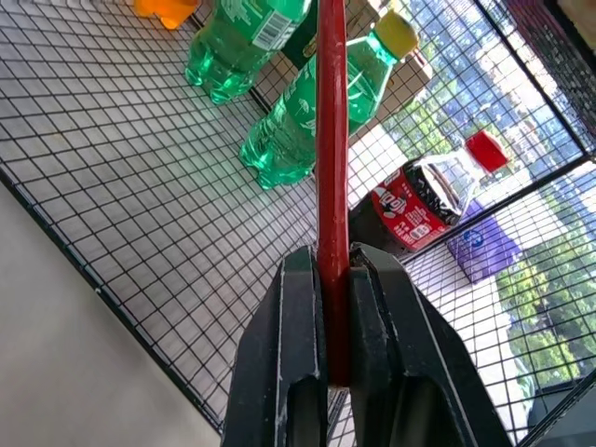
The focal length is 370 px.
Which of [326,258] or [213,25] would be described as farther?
[213,25]

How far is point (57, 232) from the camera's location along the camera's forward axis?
0.166m

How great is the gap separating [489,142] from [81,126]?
0.856ft

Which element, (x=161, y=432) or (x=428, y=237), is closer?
(x=161, y=432)

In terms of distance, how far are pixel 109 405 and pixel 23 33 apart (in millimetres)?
214

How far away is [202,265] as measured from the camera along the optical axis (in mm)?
220

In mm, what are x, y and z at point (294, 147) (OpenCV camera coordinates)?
(0, -57, 280)

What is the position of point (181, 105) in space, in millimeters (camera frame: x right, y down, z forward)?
(-89, -92, 289)

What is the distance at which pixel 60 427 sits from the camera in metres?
0.130

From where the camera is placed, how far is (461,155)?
0.871 feet

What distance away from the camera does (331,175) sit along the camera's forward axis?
8.8 cm

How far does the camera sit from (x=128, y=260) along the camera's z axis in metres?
0.185

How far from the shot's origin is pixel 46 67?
21.2 centimetres

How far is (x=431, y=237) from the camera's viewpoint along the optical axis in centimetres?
28.0

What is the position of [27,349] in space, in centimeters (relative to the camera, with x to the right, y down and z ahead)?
(-10.0, 4.7, 13.6)

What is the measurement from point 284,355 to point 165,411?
0.412 ft

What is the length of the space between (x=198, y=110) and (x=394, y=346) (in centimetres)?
28.2

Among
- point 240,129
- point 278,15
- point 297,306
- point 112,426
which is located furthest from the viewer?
point 240,129

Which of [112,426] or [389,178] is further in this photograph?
[389,178]

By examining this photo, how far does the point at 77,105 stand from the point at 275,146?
134mm

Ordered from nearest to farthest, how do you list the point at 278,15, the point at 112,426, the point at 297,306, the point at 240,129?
1. the point at 297,306
2. the point at 112,426
3. the point at 278,15
4. the point at 240,129

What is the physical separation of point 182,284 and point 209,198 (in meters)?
0.074

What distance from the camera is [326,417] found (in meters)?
0.061
